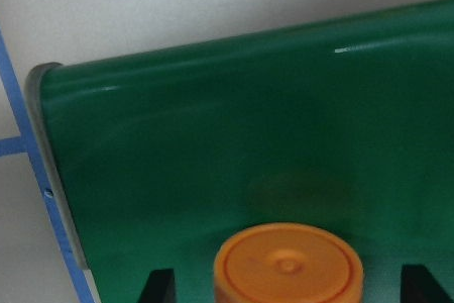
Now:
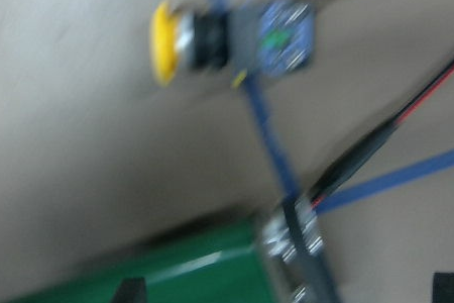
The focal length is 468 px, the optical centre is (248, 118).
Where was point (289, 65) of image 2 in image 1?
out of view
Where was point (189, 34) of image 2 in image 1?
out of view
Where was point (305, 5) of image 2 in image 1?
out of view
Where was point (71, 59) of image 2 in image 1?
out of view
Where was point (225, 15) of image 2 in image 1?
out of view
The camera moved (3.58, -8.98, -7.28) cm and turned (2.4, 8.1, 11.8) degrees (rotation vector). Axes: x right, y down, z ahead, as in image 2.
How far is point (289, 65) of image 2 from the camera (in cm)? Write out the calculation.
In image 1: out of view, so can't triangulate
Estimated depth ≈ 23.7 cm
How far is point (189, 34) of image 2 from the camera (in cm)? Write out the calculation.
In image 1: out of view, so can't triangulate
Estimated depth ≈ 23.1 cm
